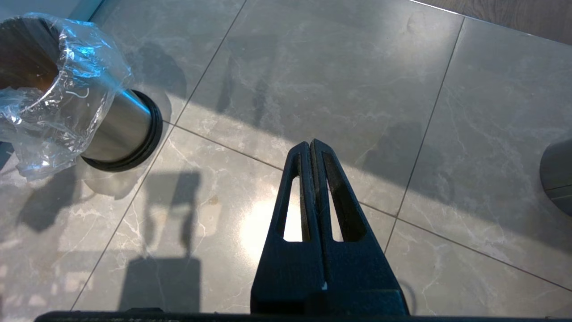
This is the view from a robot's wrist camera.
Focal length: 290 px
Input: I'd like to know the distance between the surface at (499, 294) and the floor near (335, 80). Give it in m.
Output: approx. 0.59 m
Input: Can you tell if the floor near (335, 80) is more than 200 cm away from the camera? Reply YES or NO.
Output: NO
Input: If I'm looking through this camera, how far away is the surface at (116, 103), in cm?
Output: approx. 58 cm
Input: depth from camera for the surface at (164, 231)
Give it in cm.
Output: approx. 66 cm
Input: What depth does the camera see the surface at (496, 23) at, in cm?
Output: approx. 74 cm
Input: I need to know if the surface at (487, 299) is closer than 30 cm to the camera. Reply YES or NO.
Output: NO
